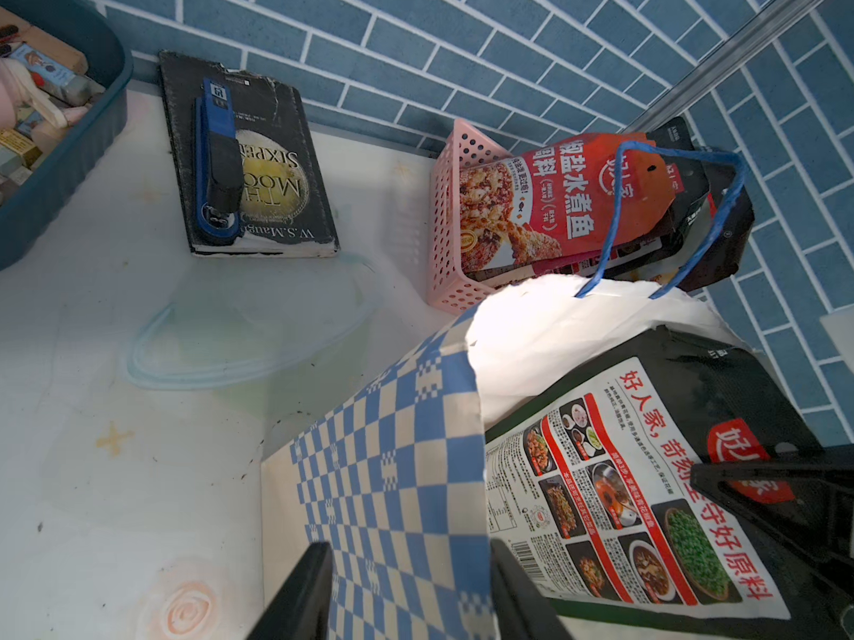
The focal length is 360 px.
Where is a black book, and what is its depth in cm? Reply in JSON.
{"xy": [280, 223], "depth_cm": 38.0}
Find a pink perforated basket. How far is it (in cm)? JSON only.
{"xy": [455, 294], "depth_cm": 44.9}
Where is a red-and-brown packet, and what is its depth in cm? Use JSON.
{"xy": [536, 201], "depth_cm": 45.3}
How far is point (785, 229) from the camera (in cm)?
56.6
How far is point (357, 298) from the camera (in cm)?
42.3
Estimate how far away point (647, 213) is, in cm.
39.8
